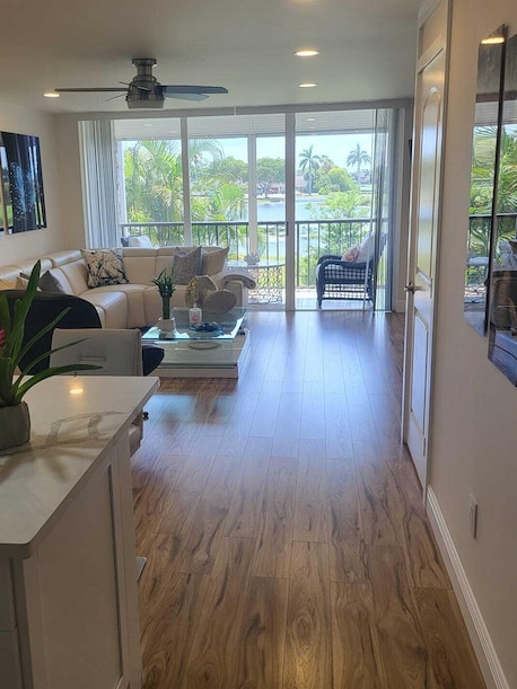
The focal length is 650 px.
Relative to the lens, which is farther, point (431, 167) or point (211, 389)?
point (211, 389)

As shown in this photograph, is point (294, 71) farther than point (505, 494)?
Yes

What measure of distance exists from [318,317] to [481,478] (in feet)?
17.3

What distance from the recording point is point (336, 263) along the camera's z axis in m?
7.53

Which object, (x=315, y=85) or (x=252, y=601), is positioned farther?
(x=315, y=85)

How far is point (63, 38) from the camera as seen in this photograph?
3.61 m

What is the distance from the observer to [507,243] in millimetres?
1788

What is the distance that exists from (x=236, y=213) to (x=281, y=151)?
882mm

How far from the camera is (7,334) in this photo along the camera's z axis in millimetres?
1508

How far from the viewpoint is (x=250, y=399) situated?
4592mm

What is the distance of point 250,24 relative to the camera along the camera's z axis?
11.3 feet

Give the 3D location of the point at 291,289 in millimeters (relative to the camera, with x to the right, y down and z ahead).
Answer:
(386, -654, 7715)

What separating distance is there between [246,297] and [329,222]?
6.28ft

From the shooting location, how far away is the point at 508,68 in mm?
1780

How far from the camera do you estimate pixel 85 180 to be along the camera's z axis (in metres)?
7.56

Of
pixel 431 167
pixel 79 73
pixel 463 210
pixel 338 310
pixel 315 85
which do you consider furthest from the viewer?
pixel 338 310

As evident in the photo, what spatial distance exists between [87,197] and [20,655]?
7.02 metres

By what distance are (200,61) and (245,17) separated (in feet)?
4.25

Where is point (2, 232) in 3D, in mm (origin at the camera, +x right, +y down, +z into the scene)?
(-2421, -1058, 6047)

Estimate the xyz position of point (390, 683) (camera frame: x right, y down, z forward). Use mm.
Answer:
(393, 1021, 2028)

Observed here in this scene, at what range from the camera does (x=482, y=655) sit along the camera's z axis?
206 centimetres

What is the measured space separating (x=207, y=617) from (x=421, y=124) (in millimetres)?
2569

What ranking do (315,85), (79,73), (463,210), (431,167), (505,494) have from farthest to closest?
(315,85)
(79,73)
(431,167)
(463,210)
(505,494)
